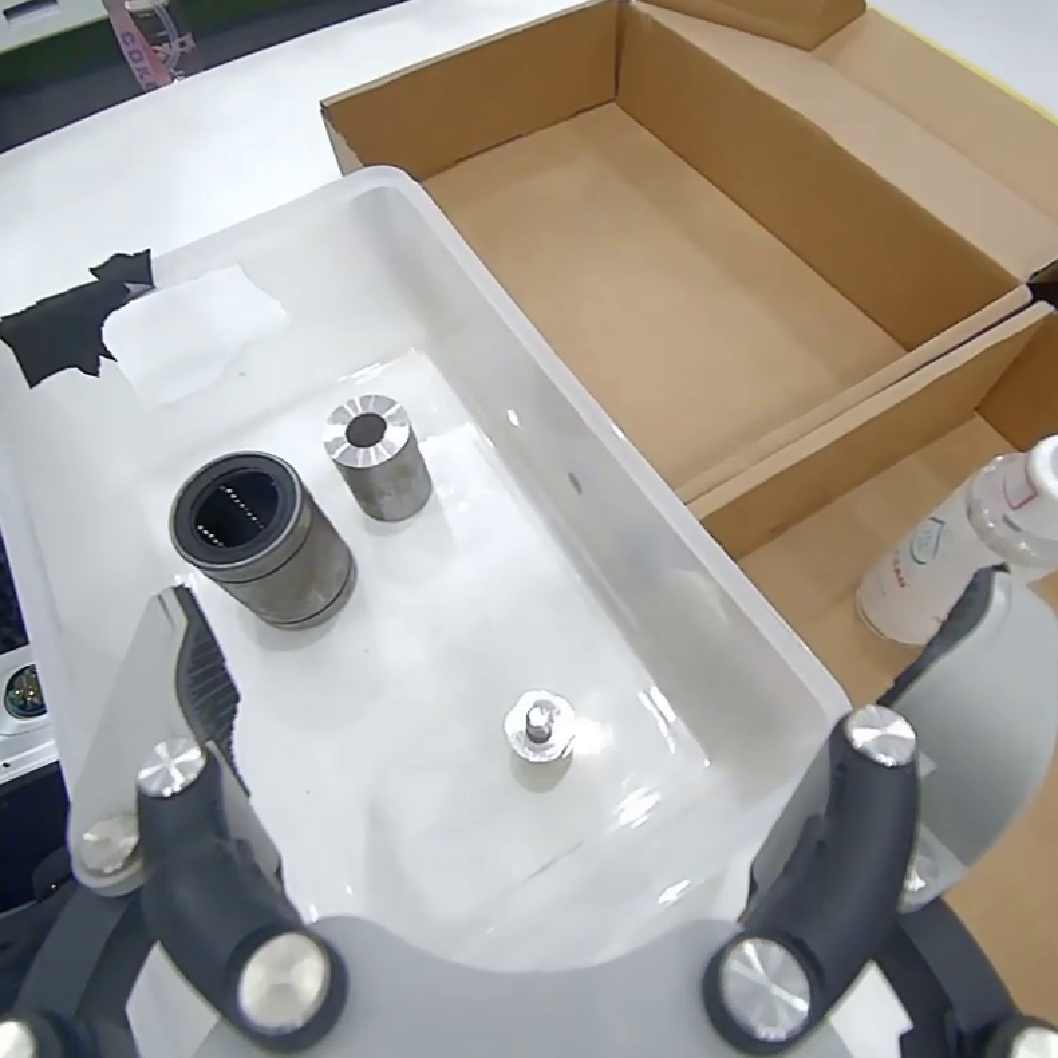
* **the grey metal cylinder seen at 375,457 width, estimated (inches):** 1.4
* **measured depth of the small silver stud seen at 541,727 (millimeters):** 219
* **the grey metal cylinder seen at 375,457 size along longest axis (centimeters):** 6.0
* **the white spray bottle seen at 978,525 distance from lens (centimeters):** 19.5
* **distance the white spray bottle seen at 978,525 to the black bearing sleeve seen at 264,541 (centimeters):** 24.2
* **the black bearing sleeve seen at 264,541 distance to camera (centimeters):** 23.2
